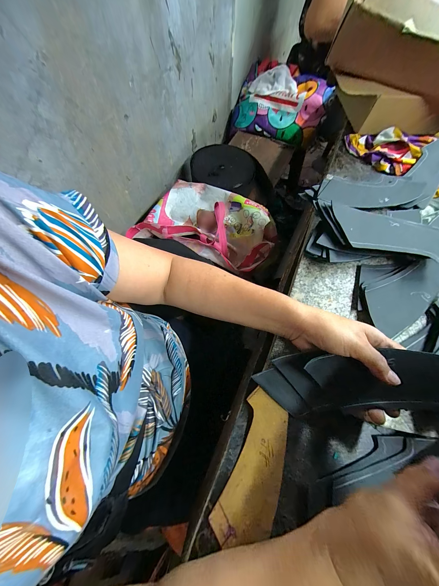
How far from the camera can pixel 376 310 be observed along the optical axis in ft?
0.900

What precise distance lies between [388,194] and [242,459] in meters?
0.479

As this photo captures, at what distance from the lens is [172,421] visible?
1.053 feet

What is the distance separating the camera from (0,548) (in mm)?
131

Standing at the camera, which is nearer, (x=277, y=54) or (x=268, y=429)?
(x=268, y=429)

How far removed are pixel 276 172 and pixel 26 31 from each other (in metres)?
0.683

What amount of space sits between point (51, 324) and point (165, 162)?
2.152 ft

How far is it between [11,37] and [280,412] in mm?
628

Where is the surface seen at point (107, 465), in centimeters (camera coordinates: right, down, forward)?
(-11.5, 17.8, 20.1)

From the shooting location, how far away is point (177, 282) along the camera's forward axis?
297mm

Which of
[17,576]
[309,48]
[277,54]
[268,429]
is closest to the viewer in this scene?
[17,576]

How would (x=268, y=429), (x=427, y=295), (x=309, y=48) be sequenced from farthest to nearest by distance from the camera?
(x=309, y=48) > (x=427, y=295) > (x=268, y=429)

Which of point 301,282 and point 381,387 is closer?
point 381,387

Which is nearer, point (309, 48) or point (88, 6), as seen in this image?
point (88, 6)

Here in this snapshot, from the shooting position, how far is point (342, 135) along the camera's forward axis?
0.475 meters

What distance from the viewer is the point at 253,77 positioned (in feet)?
2.765

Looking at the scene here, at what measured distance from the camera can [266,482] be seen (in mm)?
226

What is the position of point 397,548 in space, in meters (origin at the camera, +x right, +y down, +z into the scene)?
(0.121, 0.174, 0.132)

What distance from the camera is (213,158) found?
2.366ft

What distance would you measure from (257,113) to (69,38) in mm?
678

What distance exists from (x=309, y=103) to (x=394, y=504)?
108.4cm

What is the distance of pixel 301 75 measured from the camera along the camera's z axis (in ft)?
2.533

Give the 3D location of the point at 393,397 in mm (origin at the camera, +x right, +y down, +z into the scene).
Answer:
(190, 115, 213)
